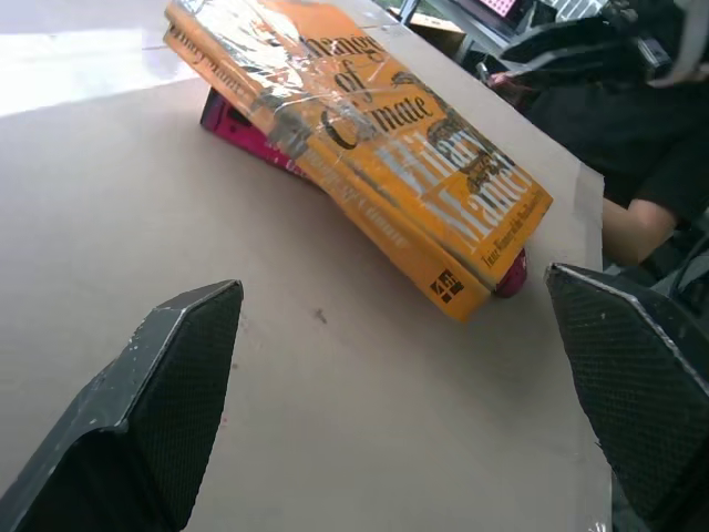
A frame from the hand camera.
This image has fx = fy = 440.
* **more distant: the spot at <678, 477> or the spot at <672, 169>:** The spot at <672, 169>
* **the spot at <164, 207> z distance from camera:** 21.0 centimetres
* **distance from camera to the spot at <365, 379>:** 20.0 centimetres
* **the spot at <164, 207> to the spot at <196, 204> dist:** 1.7 centimetres
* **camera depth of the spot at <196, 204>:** 22.2 centimetres
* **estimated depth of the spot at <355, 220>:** 21.7 centimetres
